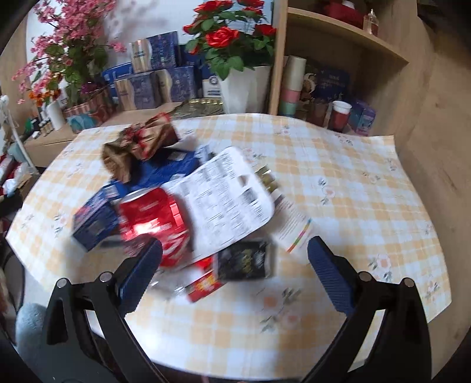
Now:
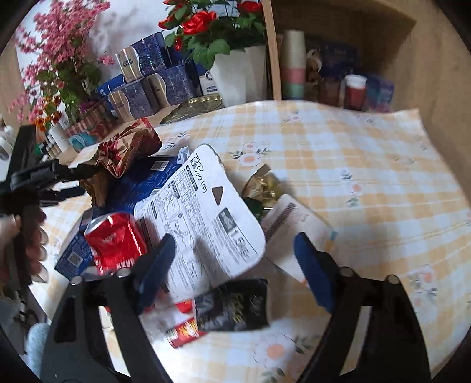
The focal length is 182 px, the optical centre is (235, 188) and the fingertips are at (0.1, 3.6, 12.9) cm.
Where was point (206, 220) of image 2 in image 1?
[233, 196]
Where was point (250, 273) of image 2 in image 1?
[256, 235]
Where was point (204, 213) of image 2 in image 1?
[232, 191]
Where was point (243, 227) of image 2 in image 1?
[260, 200]
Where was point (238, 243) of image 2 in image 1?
[257, 210]
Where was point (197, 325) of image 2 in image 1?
[216, 275]
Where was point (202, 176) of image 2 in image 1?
[231, 167]
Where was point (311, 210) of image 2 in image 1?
[294, 202]
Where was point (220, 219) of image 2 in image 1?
[244, 195]
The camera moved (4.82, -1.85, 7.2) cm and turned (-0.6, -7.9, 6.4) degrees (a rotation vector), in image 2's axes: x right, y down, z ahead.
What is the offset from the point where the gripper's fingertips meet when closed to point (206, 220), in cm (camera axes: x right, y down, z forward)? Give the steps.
Match in image 1: (233, 196)
Lens distortion: small
Corrected for the turn = (233, 196) rotated by (0.6, 7.9, -6.4) degrees = (259, 193)
Disparity in x = 259 - 206 = 53 px
Pixels from centre = 259 - 235 = 24 px
Depth = (focal length × move right - pixels from centre × move ahead) / disparity = (182 × 4.82 - 24 × 7.2) / 53 = (877.24 - 172.8) / 53 = 704.44 / 53 = 13.3 cm
Right of the camera = (x - centre x) × depth / focal length = (206 - 235) × 13.3 / 182 = -2.1 cm
Down from the camera = (y - centre y) × depth / focal length = (220 - 188) × 13.3 / 182 = 2.3 cm
Offset = (right, down, depth) - fingertips = (-2.1, 2.3, 13.3) - (0.1, 3.6, 12.9) = (-2.2, -1.3, 0.4) cm
Is that point where the fingertips would close? maybe
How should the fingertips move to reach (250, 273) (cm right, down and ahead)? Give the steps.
Match in image 1: (256, 235)
Lens distortion: too large to triangulate
Depth ≈ 16.1 cm
Right of the camera ≈ 1.4 cm
Down from the camera ≈ 8.2 cm
Offset = (right, down, depth) - fingertips = (1.4, 8.2, 16.1) - (0.1, 3.6, 12.9) = (1.3, 4.6, 3.2) cm
Is that point where the fingertips would close? no
